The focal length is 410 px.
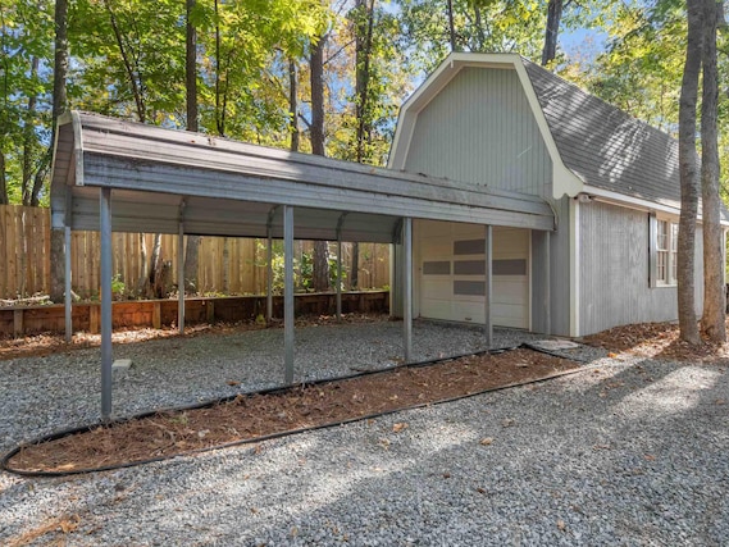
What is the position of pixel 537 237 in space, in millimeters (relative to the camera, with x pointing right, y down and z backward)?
(3332, -692, -7954)

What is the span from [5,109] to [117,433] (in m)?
9.49

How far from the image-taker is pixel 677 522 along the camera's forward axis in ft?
7.40

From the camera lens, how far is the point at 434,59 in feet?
51.6

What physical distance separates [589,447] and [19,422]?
4.67 m

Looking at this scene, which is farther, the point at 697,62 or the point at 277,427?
the point at 697,62

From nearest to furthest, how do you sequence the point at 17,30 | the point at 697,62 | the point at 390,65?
the point at 697,62 → the point at 17,30 → the point at 390,65

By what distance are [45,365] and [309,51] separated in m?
9.98

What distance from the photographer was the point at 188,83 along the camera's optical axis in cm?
882

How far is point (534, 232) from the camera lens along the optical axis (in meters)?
7.97

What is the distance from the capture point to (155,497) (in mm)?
2426

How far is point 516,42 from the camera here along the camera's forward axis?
15571 millimetres

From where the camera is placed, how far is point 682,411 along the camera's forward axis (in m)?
3.98

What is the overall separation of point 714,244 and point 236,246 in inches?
400

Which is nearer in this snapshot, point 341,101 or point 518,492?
point 518,492

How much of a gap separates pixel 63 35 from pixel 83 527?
373 inches

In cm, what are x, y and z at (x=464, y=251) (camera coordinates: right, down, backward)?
(224, -49, -925)

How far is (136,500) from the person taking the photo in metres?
2.40

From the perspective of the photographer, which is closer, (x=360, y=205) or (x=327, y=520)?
(x=327, y=520)

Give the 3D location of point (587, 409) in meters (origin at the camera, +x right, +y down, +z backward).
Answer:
(2.18, 1.33, -4.03)

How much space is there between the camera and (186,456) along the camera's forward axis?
2.92m

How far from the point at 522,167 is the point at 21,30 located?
41.2 feet

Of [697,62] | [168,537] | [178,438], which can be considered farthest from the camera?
[697,62]
